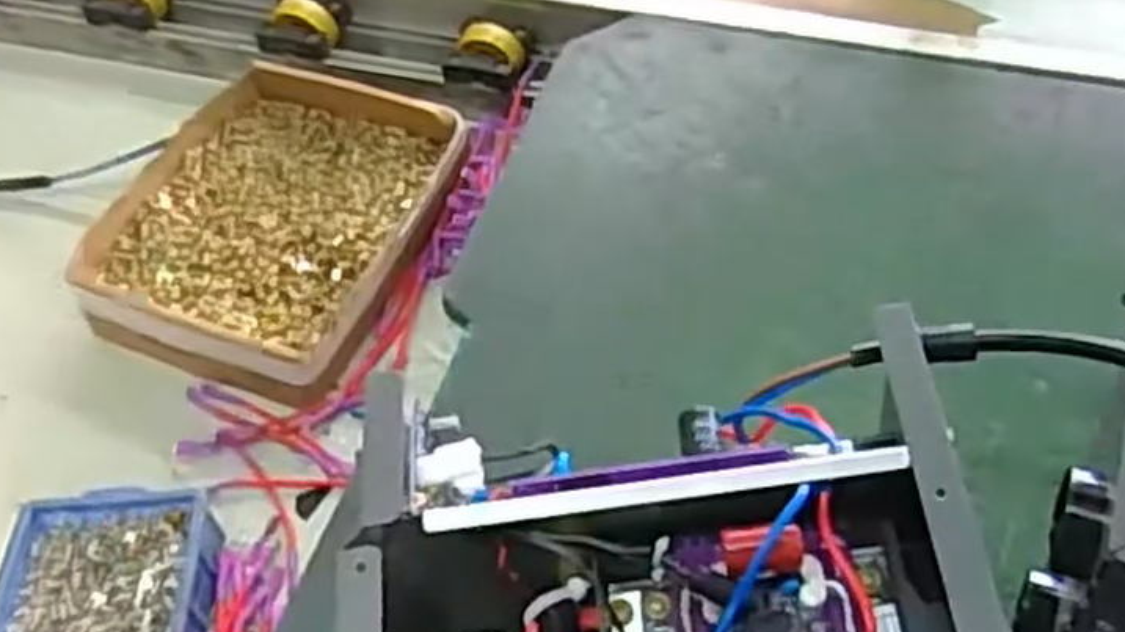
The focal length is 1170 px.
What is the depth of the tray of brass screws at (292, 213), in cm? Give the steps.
Endpoints: (364, 83), (182, 371)
True span ≈ 22.4 cm
Span in pixels = √((364 - 182)² + (371 - 83)²) = 341 px
Distance = focal length × true span / span in pixels = 1170 × 22.4 / 341 = 76.9 cm
